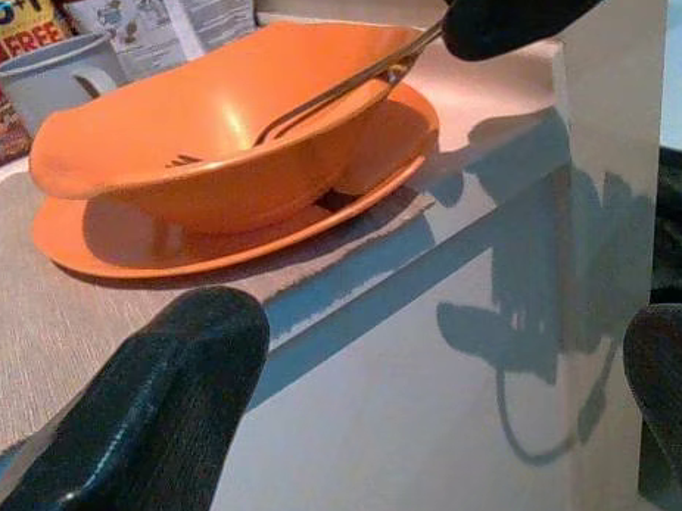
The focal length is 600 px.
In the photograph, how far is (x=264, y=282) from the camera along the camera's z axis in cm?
26.5

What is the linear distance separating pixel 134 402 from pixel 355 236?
213 mm

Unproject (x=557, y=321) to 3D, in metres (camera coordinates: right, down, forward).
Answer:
(0.159, 0.049, 0.428)

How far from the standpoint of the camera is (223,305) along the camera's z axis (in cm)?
9.4

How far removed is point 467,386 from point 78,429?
35.7cm

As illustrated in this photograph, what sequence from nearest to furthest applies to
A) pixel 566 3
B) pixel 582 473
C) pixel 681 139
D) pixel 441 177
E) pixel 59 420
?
pixel 59 420 → pixel 566 3 → pixel 441 177 → pixel 681 139 → pixel 582 473

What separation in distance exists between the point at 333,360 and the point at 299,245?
74 millimetres

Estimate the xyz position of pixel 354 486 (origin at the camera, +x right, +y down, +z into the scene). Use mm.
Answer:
(9, 144, 370)

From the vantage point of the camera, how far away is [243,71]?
369mm

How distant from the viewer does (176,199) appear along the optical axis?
23.6 cm

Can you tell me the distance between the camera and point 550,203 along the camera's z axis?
1.215ft

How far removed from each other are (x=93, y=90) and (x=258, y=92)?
118 mm

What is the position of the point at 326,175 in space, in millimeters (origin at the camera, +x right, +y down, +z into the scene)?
(-6, -35, 269)

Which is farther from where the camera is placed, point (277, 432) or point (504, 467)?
point (504, 467)

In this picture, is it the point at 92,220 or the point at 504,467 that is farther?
the point at 504,467

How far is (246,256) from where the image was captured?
26.1 cm

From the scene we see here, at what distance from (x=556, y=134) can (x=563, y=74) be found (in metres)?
0.03

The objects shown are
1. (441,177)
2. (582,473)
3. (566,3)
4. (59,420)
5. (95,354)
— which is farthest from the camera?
(582,473)

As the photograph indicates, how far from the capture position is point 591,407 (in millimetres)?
498

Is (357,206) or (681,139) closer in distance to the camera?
(357,206)

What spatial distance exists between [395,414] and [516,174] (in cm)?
16.1

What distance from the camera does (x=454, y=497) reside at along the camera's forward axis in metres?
0.44

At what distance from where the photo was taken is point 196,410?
0.08 m
